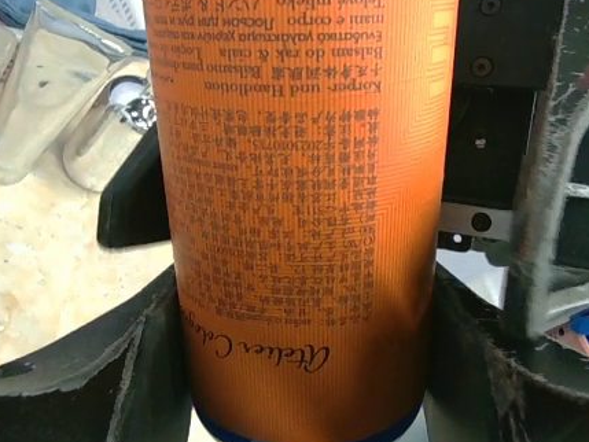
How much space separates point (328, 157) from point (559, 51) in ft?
0.205

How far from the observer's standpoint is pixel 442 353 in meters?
0.112

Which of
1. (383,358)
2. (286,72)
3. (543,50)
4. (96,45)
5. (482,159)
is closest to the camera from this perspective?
(286,72)

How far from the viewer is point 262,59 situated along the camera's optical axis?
0.081m

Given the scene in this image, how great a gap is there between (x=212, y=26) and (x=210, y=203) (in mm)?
28

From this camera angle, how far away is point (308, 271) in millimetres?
92

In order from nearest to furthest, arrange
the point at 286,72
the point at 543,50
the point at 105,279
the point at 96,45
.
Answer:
the point at 286,72, the point at 543,50, the point at 96,45, the point at 105,279

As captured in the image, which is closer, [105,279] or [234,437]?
[234,437]

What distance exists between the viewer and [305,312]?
9.5cm

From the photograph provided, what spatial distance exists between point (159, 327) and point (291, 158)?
0.142 ft

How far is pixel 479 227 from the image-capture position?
0.162 m

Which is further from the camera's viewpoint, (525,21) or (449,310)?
(525,21)

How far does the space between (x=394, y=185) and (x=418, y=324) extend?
0.118 feet

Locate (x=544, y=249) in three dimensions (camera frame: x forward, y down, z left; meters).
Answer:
(0.084, 0.004, -0.040)

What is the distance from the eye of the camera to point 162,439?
10.4 cm

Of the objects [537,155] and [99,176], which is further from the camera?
[99,176]

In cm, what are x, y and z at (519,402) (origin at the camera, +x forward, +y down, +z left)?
(7.1, 2.4, -3.0)

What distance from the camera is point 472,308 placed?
0.346 ft

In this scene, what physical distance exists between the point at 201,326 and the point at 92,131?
18.55 inches

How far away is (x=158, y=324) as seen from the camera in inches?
4.02

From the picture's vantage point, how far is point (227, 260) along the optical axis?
95mm

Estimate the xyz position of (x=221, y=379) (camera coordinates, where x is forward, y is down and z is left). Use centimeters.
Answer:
(10.6, 3.1, 1.4)

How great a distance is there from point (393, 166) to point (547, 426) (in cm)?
4.4
